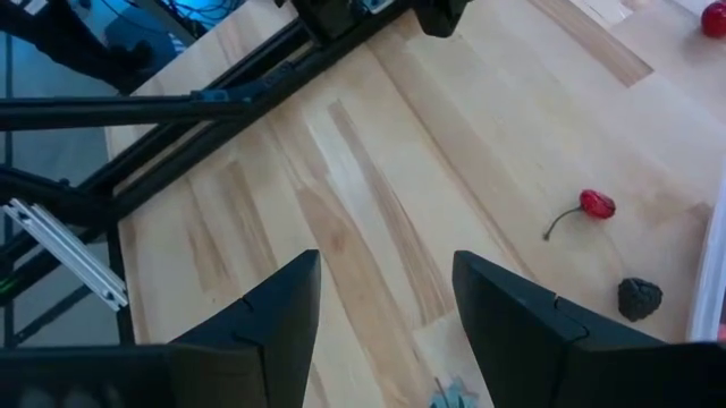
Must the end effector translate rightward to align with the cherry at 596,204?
yes
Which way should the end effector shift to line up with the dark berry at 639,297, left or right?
right
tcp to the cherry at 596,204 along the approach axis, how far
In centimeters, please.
13.8 cm
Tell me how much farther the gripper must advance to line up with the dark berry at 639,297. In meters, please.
0.096 m
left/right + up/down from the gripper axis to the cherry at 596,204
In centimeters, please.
14.9 cm to the right / 3.2 cm down
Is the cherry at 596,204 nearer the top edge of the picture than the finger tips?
yes
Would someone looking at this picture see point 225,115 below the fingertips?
no
